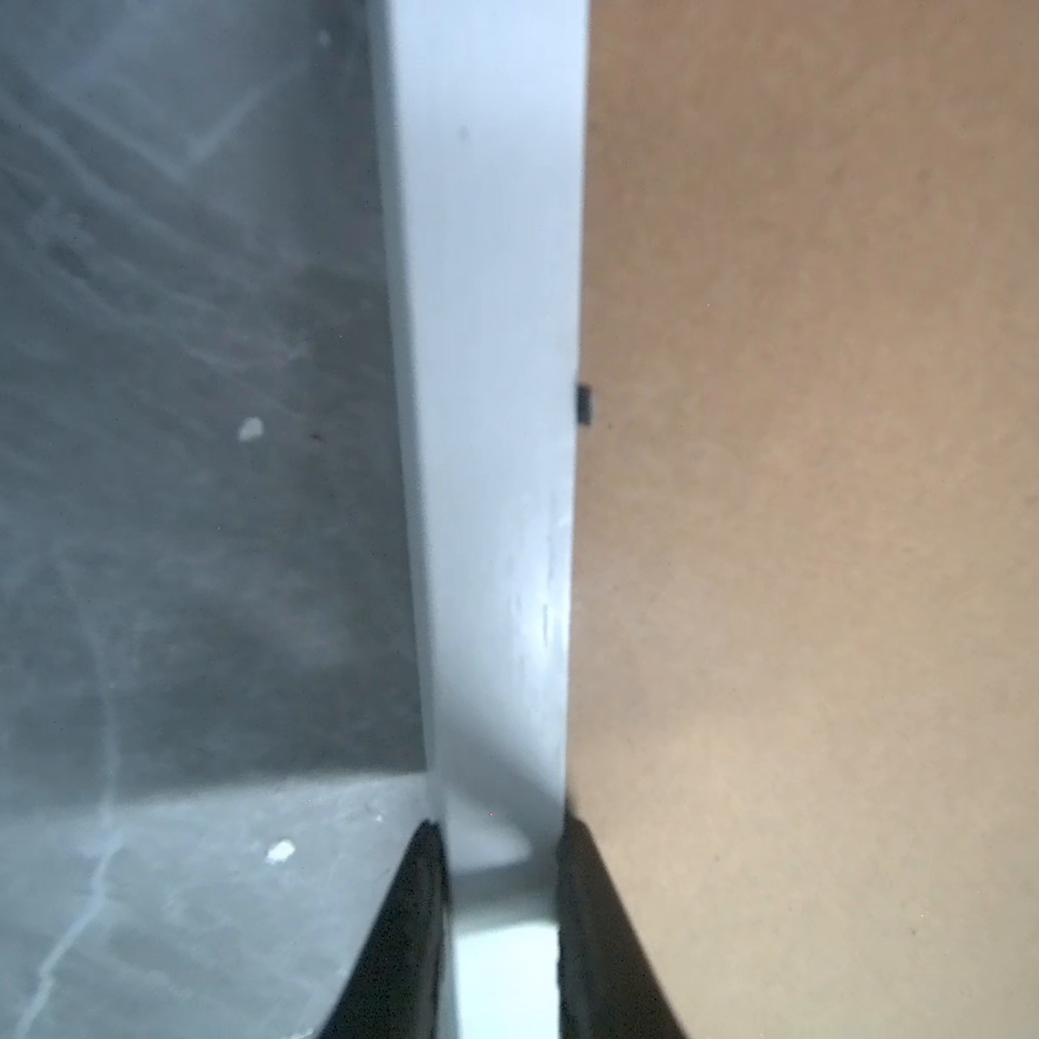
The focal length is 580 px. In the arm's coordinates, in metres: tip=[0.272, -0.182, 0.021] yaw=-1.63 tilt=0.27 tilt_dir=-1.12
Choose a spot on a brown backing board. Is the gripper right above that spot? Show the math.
Brown backing board: pixel (973, 578)
Where the gripper would land: (502, 859)
Gap right in the picture: about 0.078 m
Gap up in the picture: about 0.041 m
Picture right, in the arm's axes = (cos(yaw), sin(yaw)) = (cos(-1.63), sin(-1.63)) = (-0.059, -0.998)
Picture up, in the arm's axes = (-sin(yaw), cos(yaw)) = (0.998, -0.059)
Move = gap right * picture right + gap up * picture up = 0.078 * (-0.059, -0.998) + 0.041 * (0.998, -0.059) = (0.036, -0.080) m
New position = tip + move = (0.272, -0.182) + (0.036, -0.080) = (0.308, -0.262) m
Distance to move = sqrt(0.036^2 + (-0.080)^2) = 0.088 m
Lined up (within 0.02 m)? 0.088 >= 0.02, so no
